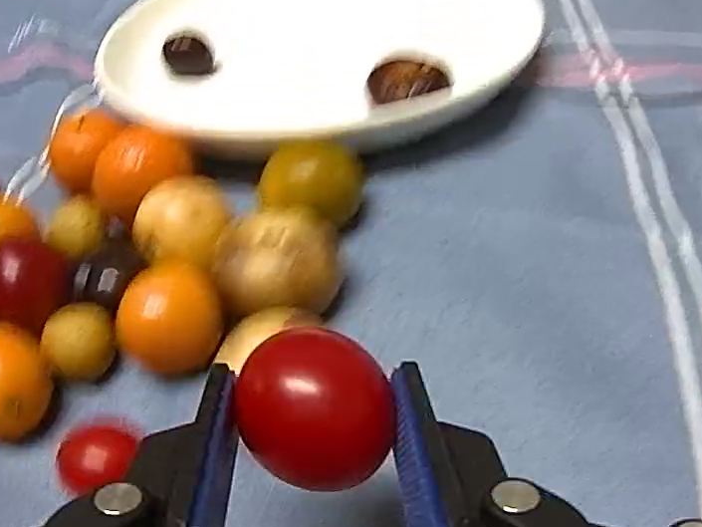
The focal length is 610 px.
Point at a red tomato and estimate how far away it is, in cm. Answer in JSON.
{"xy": [315, 409], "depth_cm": 10.6}
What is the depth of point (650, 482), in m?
0.146
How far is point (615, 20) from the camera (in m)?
0.337
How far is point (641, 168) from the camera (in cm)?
24.2
